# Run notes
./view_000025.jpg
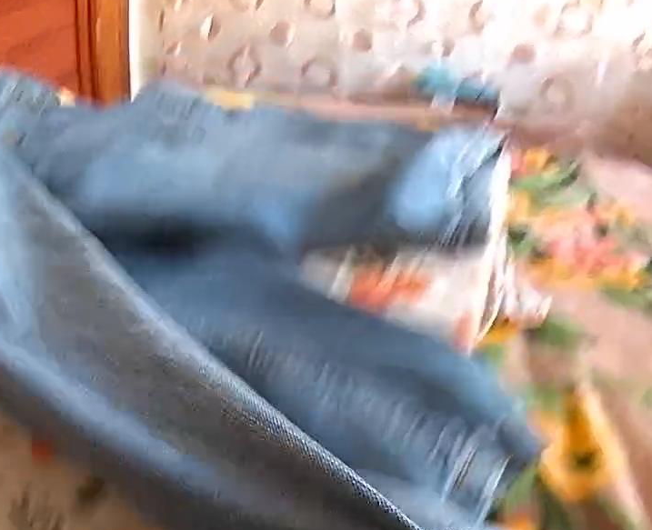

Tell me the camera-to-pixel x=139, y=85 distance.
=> 245.5 cm
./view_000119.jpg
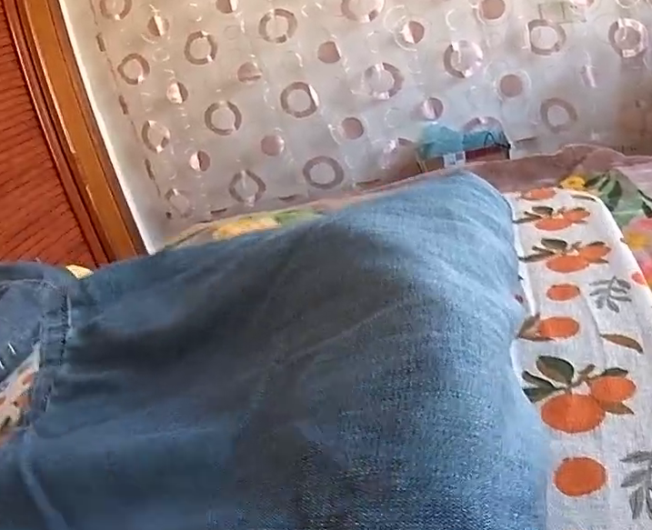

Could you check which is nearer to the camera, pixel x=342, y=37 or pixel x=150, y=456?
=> pixel x=150, y=456
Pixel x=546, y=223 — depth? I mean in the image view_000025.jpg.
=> 102.6 cm
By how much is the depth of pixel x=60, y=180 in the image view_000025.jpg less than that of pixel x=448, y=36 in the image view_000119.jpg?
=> 156.0 cm
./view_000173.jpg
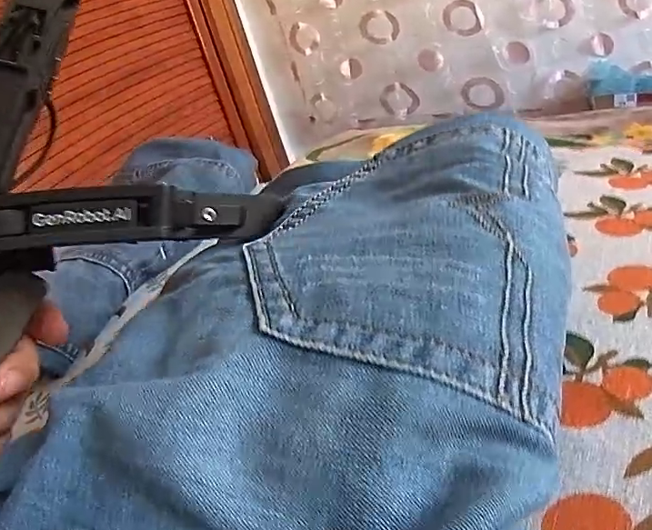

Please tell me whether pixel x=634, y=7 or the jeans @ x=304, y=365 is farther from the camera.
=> pixel x=634, y=7
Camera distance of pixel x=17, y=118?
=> 19.9 cm
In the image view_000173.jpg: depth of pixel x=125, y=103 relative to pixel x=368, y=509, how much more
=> 99.6 cm
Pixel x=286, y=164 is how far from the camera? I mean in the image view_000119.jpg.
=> 226.3 cm
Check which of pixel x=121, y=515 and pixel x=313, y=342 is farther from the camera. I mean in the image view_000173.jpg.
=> pixel x=313, y=342
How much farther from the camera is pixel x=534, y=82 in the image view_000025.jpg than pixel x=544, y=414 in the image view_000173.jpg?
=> 182.8 cm
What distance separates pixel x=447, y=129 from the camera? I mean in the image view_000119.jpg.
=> 208.3 cm
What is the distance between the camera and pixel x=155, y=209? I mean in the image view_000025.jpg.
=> 35.3 cm
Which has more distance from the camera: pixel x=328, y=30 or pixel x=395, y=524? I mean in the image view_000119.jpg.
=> pixel x=328, y=30
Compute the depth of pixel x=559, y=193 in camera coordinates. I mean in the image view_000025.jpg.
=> 115.9 cm
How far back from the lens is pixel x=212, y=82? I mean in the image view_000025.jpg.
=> 235.3 cm
